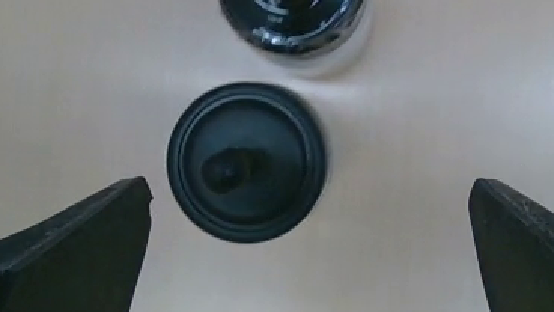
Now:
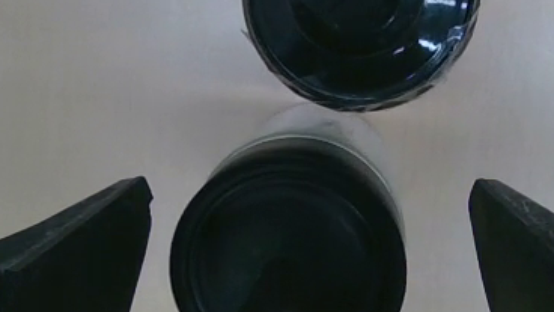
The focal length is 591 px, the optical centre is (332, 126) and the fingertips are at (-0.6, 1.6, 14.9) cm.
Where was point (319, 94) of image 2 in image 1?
[267, 40]
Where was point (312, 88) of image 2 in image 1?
[262, 36]
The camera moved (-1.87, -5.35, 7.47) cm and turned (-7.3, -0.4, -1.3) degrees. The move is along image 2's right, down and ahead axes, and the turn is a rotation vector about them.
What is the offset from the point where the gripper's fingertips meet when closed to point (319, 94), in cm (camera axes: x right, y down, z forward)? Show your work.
Same point in image 1: (267, 40)
Lens distortion: small
Corrected for the turn = (267, 40) rotated by (7.3, 0.4, 1.3) degrees = (272, -40)
Disparity in y = -40 − 94 = -134 px
Pixels from centre = -40 − 126 = -166 px
Depth = (focal length × move down − pixels from centre × move ahead) ÷ disparity = (591 × (-5.35) − (-166) × 7.47) ÷ (-134) = (-3161.85 − (-1240.02)) ÷ (-134) = -1921.83 ÷ (-134) = 14.3 cm
Right of the camera = (x − centre x) × depth ÷ focal length = (319 − 332) × 14.3 ÷ 591 = -0.3 cm
Down from the camera = (y − centre y) × depth ÷ focal length = (94 − 126) × 14.3 ÷ 591 = -0.8 cm
Offset = (right, down, depth) − fingertips = (-0.3, -0.8, 14.3) − (-0.6, 1.6, 14.9) = (0.3, -2.4, -0.6) cm
Would closing now pinch that exact spot? no
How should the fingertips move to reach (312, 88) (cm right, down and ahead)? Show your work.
Same point in image 1: (262, 36)
Lens distortion: small
Corrected for the turn = (262, 36) rotated by (7.3, 0.4, 1.3) degrees = (267, -44)
Disparity in y = -44 − 88 = -132 px
Pixels from centre = -44 − 126 = -170 px
Depth = (focal length × move down − pixels from centre × move ahead) ÷ disparity = (591 × (-5.35) − (-170) × 7.47) ÷ (-132) = (-3161.85 − (-1269.9)) ÷ (-132) = -1891.95 ÷ (-132) = 14.3 cm
Right of the camera = (x − centre x) × depth ÷ focal length = (312 − 332) × 14.3 ÷ 591 = -0.5 cm
Down from the camera = (y − centre y) × depth ÷ focal length = (88 − 126) × 14.3 ÷ 591 = -0.9 cm
Offset = (right, down, depth) − fingertips = (-0.5, -0.9, 14.3) − (-0.6, 1.6, 14.9) = (0.1, -2.5, -0.6) cm
Would closing now pinch that exact spot? no
